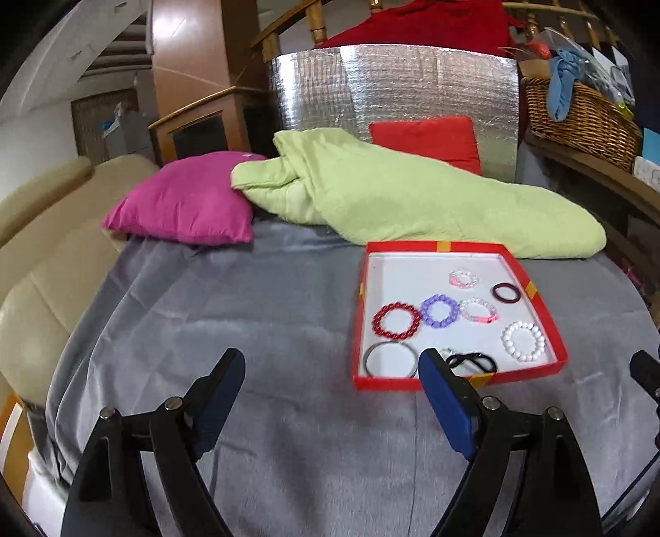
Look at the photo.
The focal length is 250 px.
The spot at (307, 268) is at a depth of 0.459 m.
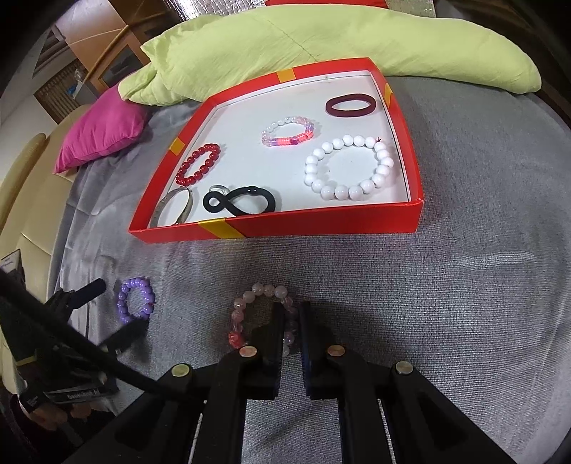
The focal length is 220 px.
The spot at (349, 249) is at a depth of 0.129 m.
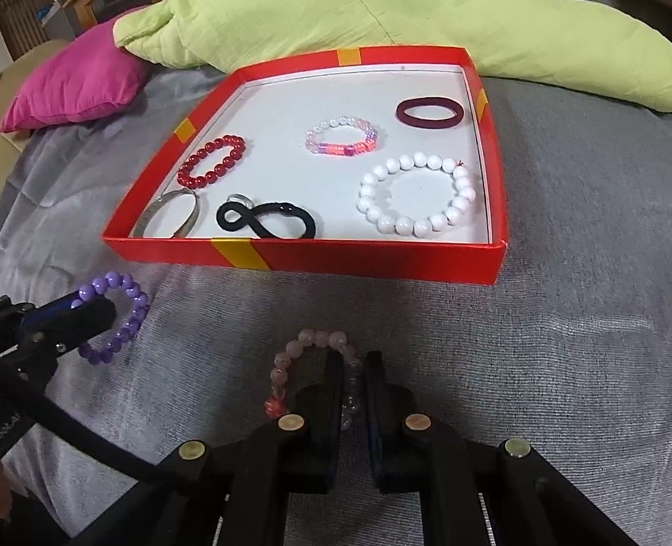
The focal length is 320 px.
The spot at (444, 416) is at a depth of 0.115 m.
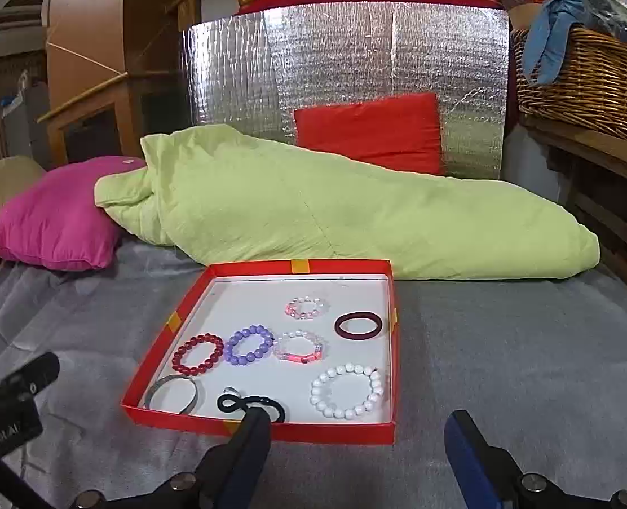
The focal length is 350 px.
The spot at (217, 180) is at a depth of 0.527 m.
